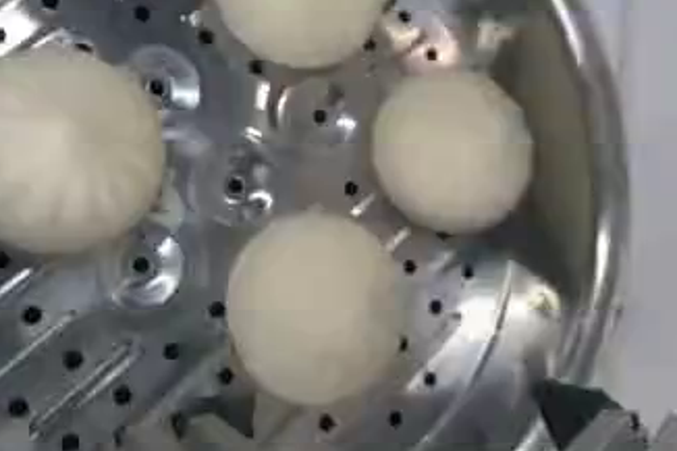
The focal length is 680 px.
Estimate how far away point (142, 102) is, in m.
0.244
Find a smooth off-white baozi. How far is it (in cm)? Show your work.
Location: (55, 156)
Opposite edges: (31, 50), (77, 251)
Apparent size = √((77 - 31)² + (251 - 50)²) = 206 px
Real size ≈ 6.9 cm
Depth = focal length · real size / apparent size = 680 · 6.9 / 206 = 22.8 cm
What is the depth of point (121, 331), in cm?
26.4
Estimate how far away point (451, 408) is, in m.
0.303
